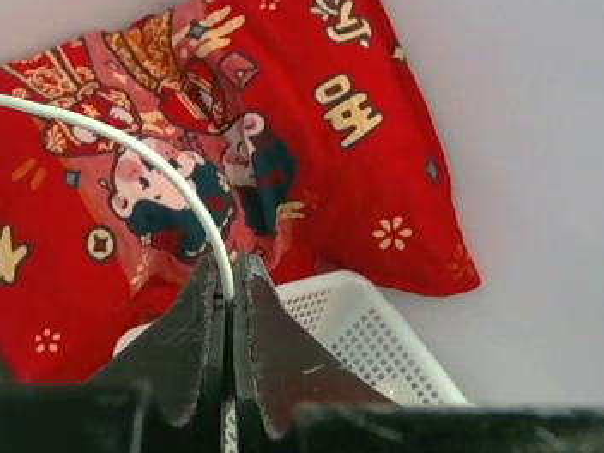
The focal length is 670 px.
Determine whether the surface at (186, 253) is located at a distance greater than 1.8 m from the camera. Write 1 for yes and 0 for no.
0
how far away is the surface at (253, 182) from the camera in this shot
Approximately 0.777 m
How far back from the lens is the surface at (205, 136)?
Approximately 0.755 m
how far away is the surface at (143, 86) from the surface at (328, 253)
Approximately 0.298 m
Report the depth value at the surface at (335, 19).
Approximately 0.745 m
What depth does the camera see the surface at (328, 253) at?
Approximately 0.830 m
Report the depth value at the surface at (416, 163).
Approximately 0.759 m
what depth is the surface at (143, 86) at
Approximately 0.753 m
